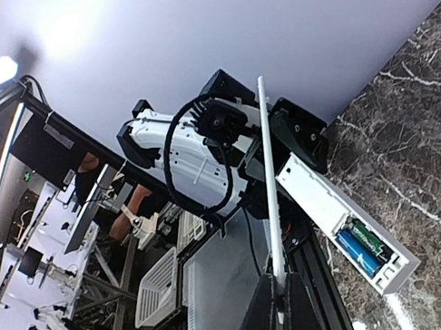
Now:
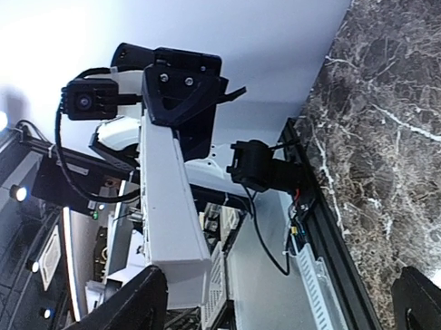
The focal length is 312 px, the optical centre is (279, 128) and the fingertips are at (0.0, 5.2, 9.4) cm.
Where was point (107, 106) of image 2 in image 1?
[232, 132]
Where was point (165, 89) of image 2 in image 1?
[297, 138]
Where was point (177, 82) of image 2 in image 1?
[304, 135]
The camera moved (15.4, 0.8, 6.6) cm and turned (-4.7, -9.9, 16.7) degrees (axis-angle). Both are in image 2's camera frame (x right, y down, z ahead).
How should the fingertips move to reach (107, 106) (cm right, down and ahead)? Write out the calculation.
Match in image 1: (232, 132)
Lens distortion: too large to triangulate
Estimated depth ≈ 24.9 cm
Right of the camera ≈ -15.4 cm
Down from the camera ≈ -2.0 cm
From the fingertips = (right, down, depth) - fingertips = (-15.4, -2.0, 24.9) - (0.0, 5.2, 9.4) = (-15.4, -7.2, 15.5) cm
Would closing now pinch that exact spot? no
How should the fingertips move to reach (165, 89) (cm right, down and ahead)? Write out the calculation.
Match in image 1: (297, 138)
Lens distortion: small
With the camera's turn undone = (297, 138) rotated by (4.7, 9.9, -16.7) degrees = (350, 99)
Shift in x = 350 - 165 = 185 px
Pixels from centre = 350 - 279 = 71 px
Depth = (focal length · move right - pixels from centre · move ahead) / shift = (312 · 15.4 - 71 · 6.6) / 185 = (4804.8 - 468.6) / 185 = 4336.2 / 185 = 23.4 cm
Right of the camera ≈ -9.0 cm
Down from the camera ≈ -3.1 cm
From the fingertips = (right, down, depth) - fingertips = (-9.0, -3.1, 23.4) - (0.0, 5.2, 9.4) = (-9.0, -8.3, 14.0) cm
Would closing now pinch that exact spot? no
